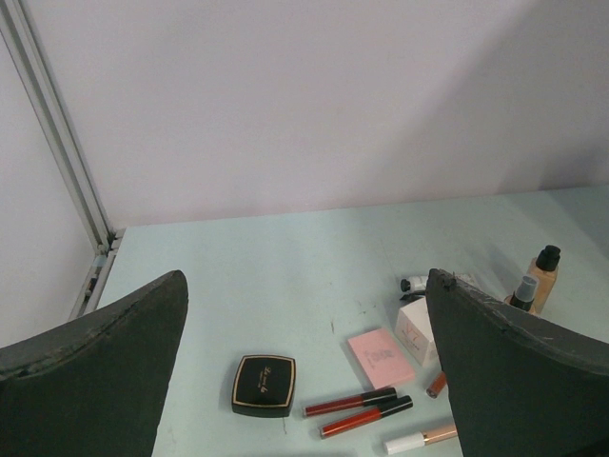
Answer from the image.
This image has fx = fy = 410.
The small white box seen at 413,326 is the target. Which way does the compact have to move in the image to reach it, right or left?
Right

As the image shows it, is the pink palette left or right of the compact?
Right

